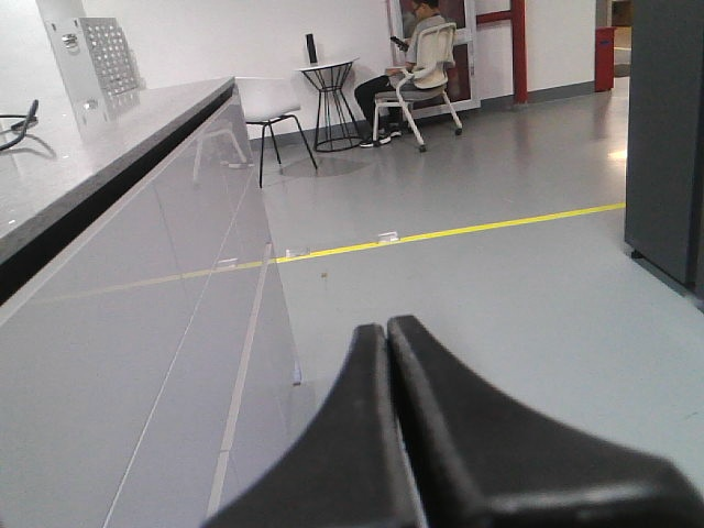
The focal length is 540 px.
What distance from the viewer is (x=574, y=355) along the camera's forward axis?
1504 mm

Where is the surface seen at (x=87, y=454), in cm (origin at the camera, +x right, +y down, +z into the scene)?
(-18.3, 15.7, 39.5)

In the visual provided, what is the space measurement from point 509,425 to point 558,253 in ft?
7.09

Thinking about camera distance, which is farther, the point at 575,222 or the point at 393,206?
the point at 393,206

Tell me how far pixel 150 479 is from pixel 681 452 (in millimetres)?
1161

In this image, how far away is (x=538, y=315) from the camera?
1.71 m

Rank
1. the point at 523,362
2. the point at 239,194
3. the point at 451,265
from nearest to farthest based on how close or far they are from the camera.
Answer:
the point at 239,194
the point at 523,362
the point at 451,265

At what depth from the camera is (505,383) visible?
144.0 centimetres

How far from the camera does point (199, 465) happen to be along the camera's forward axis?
2.019 ft

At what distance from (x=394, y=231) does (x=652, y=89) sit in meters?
1.18

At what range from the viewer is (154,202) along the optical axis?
2.064ft

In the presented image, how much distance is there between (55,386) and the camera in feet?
1.22

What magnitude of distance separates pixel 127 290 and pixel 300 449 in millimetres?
488

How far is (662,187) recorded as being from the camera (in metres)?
1.68

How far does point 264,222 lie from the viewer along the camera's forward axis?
4.373ft

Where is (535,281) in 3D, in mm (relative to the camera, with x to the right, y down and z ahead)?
(689, 146, 1900)

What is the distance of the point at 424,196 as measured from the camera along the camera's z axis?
9.470 feet

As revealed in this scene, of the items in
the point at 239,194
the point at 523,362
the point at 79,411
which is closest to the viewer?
the point at 79,411

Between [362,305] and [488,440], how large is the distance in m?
1.86

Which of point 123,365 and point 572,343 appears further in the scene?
point 572,343

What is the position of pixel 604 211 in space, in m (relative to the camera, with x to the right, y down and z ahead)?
(1.153, -0.121, 2.355)

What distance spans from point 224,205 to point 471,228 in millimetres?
1664

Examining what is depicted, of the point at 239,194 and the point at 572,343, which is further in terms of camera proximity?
the point at 572,343
